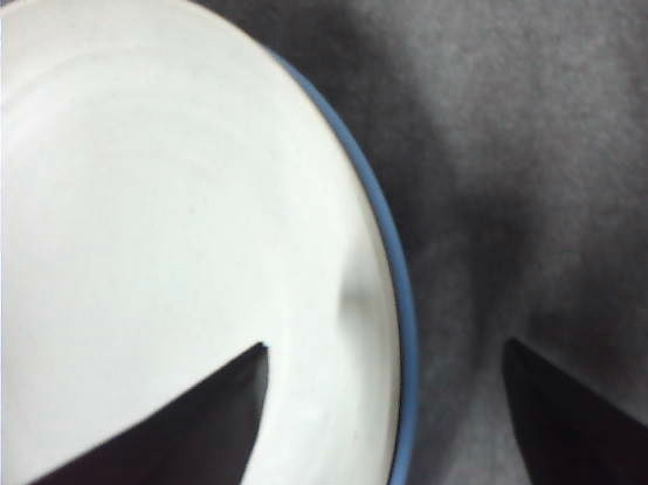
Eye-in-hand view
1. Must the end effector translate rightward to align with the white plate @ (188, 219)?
No.
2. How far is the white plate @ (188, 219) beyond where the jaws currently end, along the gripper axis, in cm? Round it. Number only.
5
